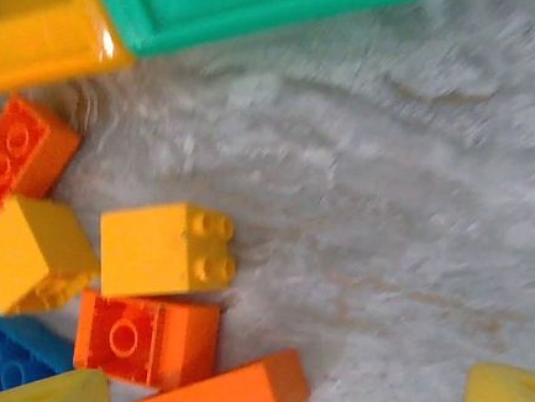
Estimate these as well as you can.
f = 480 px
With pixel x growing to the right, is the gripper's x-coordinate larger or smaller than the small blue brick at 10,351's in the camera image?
larger
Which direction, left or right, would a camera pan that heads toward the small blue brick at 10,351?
left
